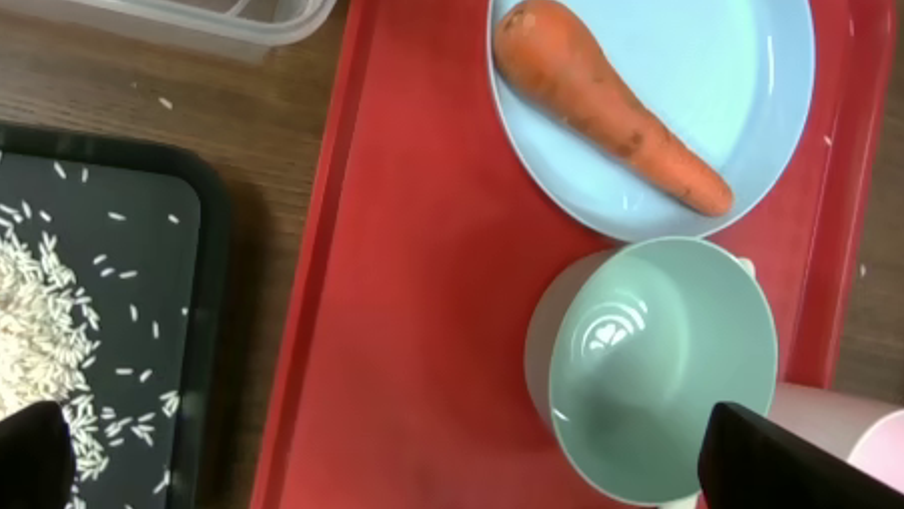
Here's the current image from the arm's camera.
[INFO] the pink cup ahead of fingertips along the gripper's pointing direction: 5 inches
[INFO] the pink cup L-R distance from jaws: right 8 inches
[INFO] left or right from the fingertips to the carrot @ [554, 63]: right
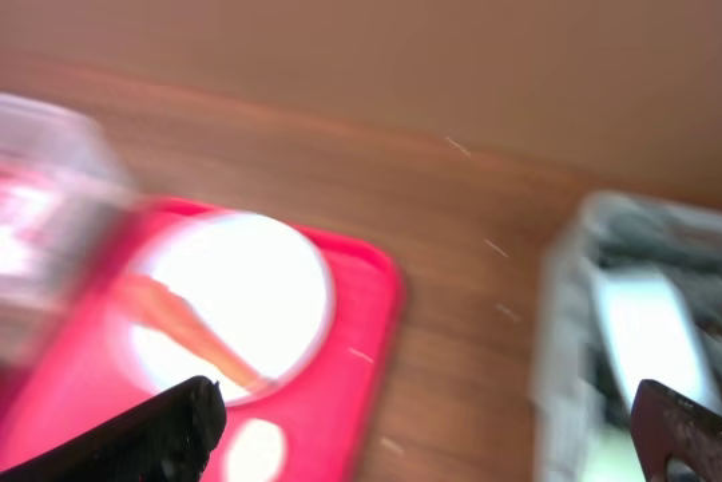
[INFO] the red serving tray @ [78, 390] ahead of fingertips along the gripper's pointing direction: 8 inches
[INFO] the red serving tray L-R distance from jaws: left 12 inches
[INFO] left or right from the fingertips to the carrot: left
